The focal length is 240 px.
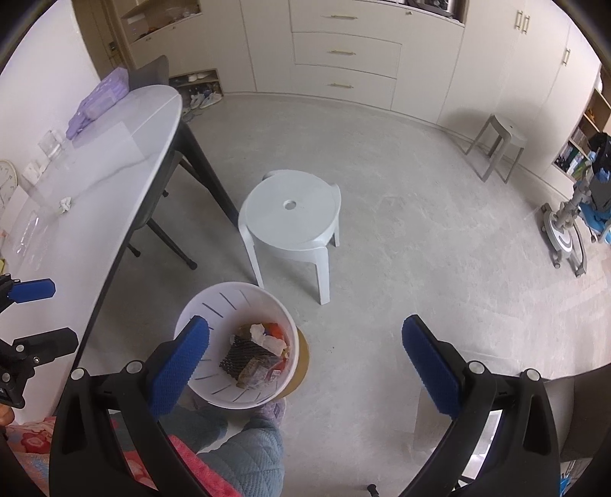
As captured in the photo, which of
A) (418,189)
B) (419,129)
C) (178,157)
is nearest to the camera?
(178,157)

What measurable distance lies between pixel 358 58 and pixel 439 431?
227.5 centimetres

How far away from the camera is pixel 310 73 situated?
4.926 feet

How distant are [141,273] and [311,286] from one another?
3.041 feet

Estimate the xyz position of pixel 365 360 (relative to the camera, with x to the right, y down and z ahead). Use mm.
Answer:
(242, 433, 852)

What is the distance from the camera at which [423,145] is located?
142.0cm

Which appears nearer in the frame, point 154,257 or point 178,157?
point 178,157

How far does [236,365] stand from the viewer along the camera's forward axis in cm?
51.4

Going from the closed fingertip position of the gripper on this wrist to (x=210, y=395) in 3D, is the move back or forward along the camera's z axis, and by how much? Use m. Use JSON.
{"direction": "forward", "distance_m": 0.241}

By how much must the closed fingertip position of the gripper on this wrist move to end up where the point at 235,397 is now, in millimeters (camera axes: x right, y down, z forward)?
(-143, 261, 270)

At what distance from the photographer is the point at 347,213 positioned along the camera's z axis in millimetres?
1167

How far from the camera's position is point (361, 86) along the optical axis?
1.472 metres

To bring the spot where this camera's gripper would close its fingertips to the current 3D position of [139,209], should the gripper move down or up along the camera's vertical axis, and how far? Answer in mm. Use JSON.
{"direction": "up", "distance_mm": 101}

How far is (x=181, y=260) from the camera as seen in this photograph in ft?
3.569

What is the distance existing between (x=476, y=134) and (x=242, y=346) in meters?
2.116

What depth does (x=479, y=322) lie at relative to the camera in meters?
0.868

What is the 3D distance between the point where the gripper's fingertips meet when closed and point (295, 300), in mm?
866

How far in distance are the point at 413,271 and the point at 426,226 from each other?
281mm

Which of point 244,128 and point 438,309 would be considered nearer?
point 438,309

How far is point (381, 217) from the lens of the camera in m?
1.149

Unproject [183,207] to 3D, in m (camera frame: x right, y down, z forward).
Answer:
(-0.719, -0.262, 1.244)

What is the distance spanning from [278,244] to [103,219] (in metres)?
0.422

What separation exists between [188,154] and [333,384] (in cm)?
98.9

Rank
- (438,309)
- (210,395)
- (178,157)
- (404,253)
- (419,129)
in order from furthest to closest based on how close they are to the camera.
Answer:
(419,129) → (404,253) → (438,309) → (178,157) → (210,395)

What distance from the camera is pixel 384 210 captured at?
116.7 cm

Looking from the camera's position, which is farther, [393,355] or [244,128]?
[244,128]

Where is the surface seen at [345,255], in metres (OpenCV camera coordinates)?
(0.181, 0.016, 1.062)
